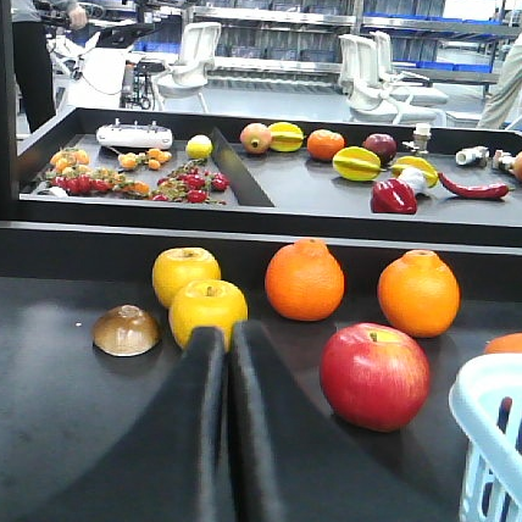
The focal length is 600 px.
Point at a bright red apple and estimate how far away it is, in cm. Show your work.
Position in the image: (376, 376)
Edge pixels: (321, 363), (428, 390)
Apparent size = sqrt((428 - 321)**2 + (390 - 363)**2) = 110 px
Actual size ~ 9.1 cm
Depth = focal length * actual size / apparent size = 600 * 9.1 / 110 = 49.6 cm
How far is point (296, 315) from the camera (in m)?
0.695
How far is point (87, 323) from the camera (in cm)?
66.9
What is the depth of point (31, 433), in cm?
50.0
